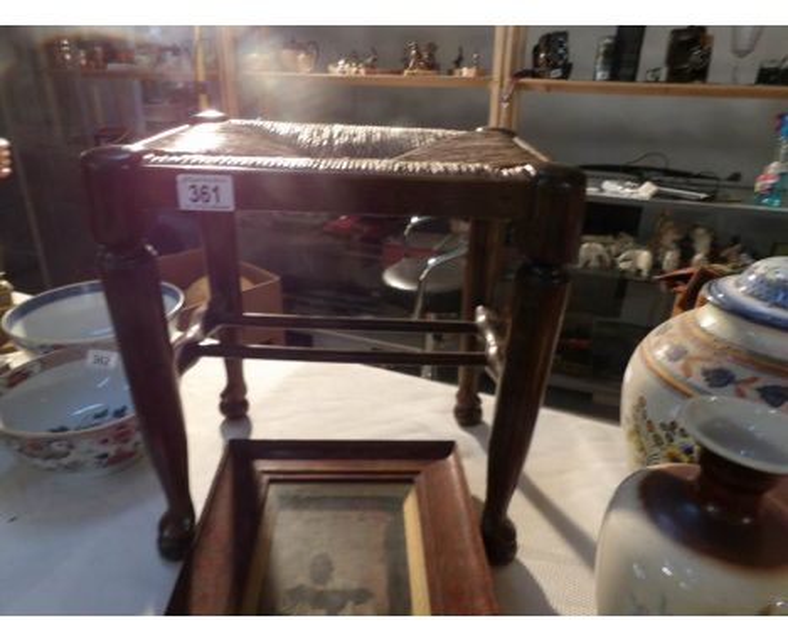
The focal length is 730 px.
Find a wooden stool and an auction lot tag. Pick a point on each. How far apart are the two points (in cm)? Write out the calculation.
Wooden stool: at (342, 187), depth ~ 58.8 cm
Auction lot tag: at (206, 192), depth ~ 58.9 cm
Offset across the image ~ 11.0 cm
Depth offset = 58.9 - 58.8 = 0.1 cm
Total distance = sqrt(offset across the image**2 + depth offset**2) = sqrt(11.0**2 + 0.1**2) = 11.0 cm
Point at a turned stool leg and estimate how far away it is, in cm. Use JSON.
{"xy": [140, 332], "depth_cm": 62.9}
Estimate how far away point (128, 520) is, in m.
0.763
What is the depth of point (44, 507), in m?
0.775
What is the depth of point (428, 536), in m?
0.691
